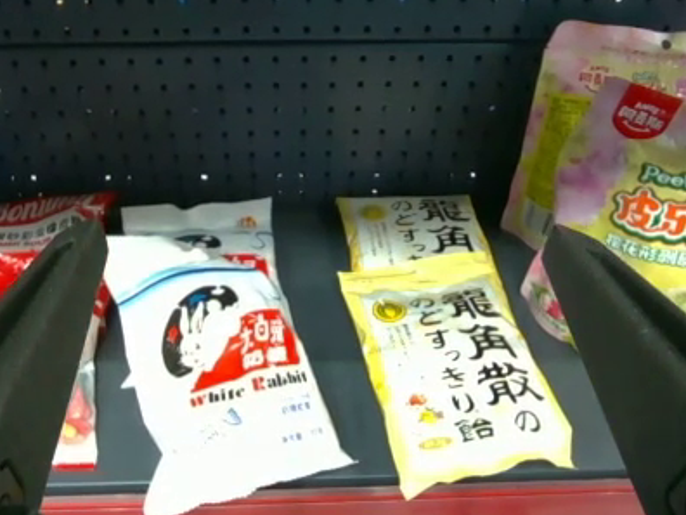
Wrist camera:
Please report the distance between the lens and the white bag at <219, 361>. Measure in centimeters. 32.7
What's the depth to point <437, 58> (centimeters)? 41.0
Find the depth of point <357, 333>. Measure in centimeters. 38.6
Does point <179, 210> or point <123, 432> sit farther from the camera? point <179, 210>
Checking: how far is point <357, 333> from point <496, 176> (centimeters)? 19.3
What distance is point <496, 176> from the camera at (centimeters)? 48.6
